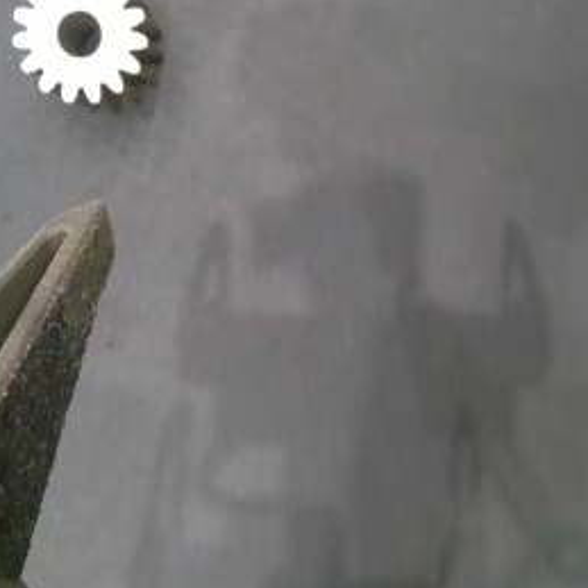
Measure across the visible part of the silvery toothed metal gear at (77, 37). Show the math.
Actual size ≈ 4.1 cm
Edge pixels: (24, 68), (136, 3)
Size in pixels = √((136 - 24)² + (68 - 3)²) = 129 px
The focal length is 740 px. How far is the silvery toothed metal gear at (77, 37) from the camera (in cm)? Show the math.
Depth = focal length · actual size / size in pixels = 740 · 4.1 / 129 = 23.5 cm
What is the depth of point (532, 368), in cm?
26.8
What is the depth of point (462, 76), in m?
0.26
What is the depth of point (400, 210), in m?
0.26
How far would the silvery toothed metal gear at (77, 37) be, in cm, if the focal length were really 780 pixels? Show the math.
Depth = focal length · actual size / size in pixels = 780 · 4.1 / 129 = 24.8 cm
